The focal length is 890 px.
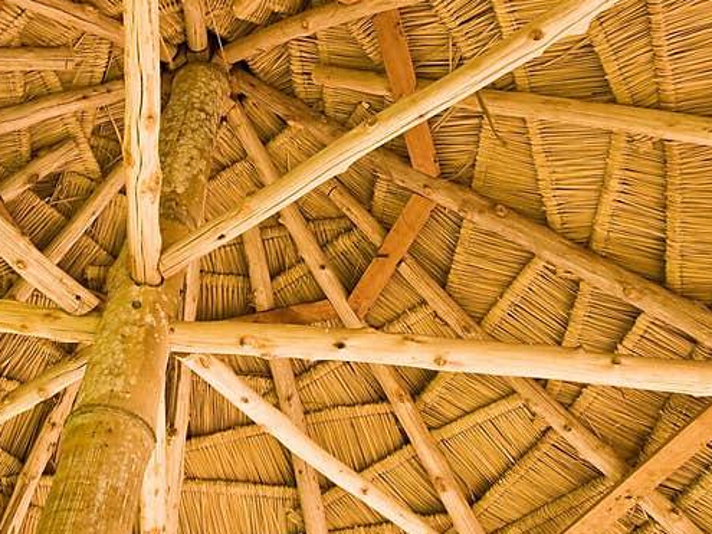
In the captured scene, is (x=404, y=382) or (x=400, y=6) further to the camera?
(x=404, y=382)

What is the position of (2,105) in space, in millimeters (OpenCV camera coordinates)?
(-2229, -1014, 5323)

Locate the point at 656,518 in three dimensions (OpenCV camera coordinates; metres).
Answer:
(1.70, 1.43, 5.45)

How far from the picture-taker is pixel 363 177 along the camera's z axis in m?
5.91

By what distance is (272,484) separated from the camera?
6266 mm

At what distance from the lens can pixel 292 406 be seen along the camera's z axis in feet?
19.7

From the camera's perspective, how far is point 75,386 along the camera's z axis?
5.89 metres

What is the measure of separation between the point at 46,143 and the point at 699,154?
3951mm

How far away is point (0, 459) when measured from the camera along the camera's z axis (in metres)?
6.00

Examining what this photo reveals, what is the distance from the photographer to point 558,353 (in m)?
3.92

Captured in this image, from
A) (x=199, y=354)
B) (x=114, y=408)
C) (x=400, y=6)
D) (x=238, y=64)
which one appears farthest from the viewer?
(x=238, y=64)

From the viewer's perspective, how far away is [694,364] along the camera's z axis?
13.1 ft

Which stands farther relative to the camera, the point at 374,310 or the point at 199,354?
the point at 374,310

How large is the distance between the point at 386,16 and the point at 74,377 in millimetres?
2555

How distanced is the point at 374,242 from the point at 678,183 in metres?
1.91

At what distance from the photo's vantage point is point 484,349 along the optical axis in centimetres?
383

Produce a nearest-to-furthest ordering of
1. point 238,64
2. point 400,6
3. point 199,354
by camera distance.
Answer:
point 199,354, point 400,6, point 238,64

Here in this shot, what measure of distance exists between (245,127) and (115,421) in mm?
3144

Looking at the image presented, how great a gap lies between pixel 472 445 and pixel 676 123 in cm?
250

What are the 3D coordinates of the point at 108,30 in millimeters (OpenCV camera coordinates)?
(-1475, -1411, 5092)

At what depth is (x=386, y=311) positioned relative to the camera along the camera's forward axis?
6.03m

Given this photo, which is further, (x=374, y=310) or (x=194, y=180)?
(x=374, y=310)

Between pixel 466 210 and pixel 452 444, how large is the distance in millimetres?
1639
